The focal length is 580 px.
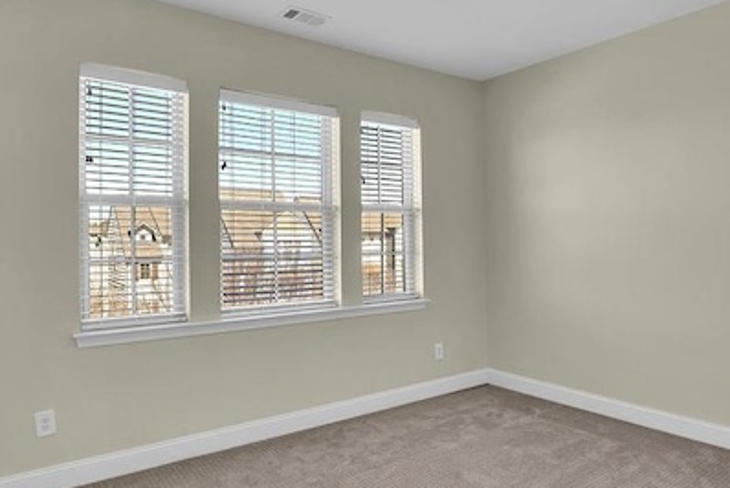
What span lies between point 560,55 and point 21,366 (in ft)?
12.9

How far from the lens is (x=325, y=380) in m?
4.10

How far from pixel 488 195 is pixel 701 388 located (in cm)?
225

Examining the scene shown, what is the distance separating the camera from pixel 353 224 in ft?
13.9

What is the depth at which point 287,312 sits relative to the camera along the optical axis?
13.0ft

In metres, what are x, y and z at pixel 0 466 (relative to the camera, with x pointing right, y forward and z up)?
(-1.73, 3.06, -1.06)

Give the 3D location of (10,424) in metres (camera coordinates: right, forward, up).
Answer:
(-1.70, 3.08, -0.87)

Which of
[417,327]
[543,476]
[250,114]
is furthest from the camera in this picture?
[417,327]

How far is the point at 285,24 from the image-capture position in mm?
3755

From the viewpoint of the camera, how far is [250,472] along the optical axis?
3.32 metres

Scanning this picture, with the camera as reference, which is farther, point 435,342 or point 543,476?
point 435,342

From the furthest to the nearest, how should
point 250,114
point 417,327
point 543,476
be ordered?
point 417,327, point 250,114, point 543,476

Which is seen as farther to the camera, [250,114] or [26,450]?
[250,114]

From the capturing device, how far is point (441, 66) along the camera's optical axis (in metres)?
4.59

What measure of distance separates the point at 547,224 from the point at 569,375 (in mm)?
1150

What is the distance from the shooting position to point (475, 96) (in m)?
4.96

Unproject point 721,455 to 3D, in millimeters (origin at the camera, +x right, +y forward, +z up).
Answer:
(2039, 3185, -1209)

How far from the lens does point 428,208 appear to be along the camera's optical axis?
184 inches

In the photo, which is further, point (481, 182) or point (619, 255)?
point (481, 182)

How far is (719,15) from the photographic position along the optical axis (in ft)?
10.6

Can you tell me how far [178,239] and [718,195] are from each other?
10.7 ft

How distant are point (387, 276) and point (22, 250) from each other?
7.86 feet

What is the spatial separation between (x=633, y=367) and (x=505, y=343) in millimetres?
1204
